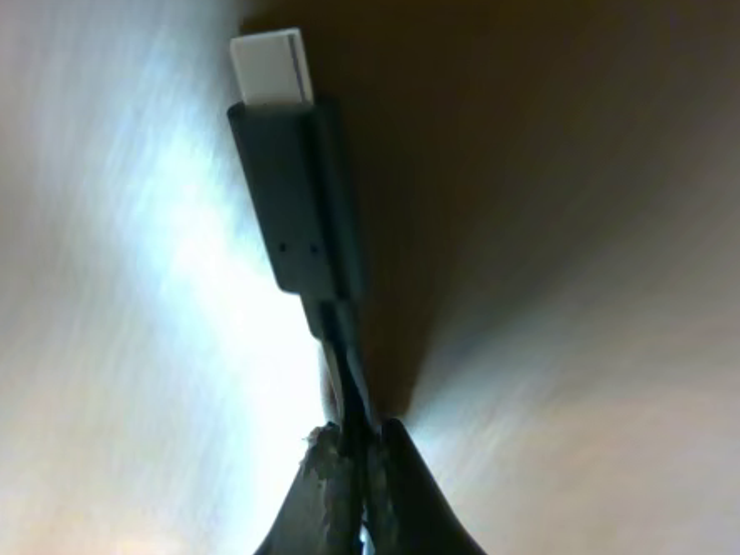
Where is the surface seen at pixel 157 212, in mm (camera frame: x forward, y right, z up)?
(71, -28, 9)

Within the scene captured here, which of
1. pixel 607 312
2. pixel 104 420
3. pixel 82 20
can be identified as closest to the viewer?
pixel 82 20

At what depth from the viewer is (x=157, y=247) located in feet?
0.246

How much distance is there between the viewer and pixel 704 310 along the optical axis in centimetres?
7.8

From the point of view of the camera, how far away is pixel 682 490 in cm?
11.2

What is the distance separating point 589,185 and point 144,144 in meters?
0.054

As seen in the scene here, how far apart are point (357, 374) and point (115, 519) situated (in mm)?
97

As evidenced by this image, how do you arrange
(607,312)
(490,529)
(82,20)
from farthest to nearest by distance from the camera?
(490,529) → (607,312) → (82,20)

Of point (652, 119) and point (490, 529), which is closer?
point (652, 119)

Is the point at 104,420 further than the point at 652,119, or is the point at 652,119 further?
the point at 104,420

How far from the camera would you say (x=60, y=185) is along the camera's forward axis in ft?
0.226

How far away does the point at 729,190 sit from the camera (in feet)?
0.214

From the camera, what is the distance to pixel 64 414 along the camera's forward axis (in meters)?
0.107

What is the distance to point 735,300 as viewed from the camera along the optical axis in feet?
0.253

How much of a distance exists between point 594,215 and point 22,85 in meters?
0.070

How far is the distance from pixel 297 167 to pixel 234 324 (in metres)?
0.032

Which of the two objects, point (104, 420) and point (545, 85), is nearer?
point (545, 85)

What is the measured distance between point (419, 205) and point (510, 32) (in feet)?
0.075

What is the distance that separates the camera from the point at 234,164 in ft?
0.217

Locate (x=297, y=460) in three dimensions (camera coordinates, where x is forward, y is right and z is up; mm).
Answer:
(113, -15, -38)

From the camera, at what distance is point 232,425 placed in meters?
0.105

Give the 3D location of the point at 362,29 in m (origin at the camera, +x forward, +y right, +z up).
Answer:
(0.055, -0.001, 0.025)

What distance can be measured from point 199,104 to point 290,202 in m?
0.016
